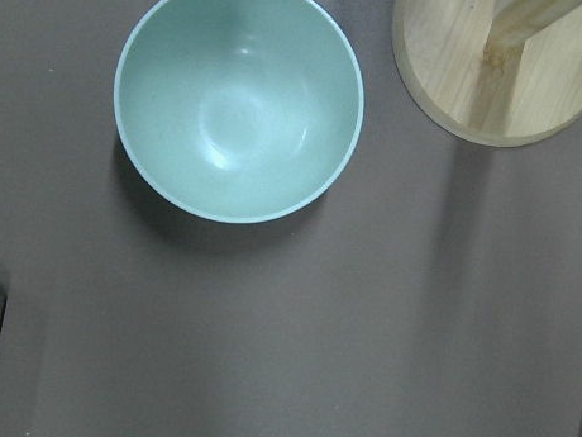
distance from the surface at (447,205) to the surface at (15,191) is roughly 27.1 centimeters
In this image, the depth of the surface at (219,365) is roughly 36.9 centimeters.
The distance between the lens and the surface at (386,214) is 37.7 centimeters.
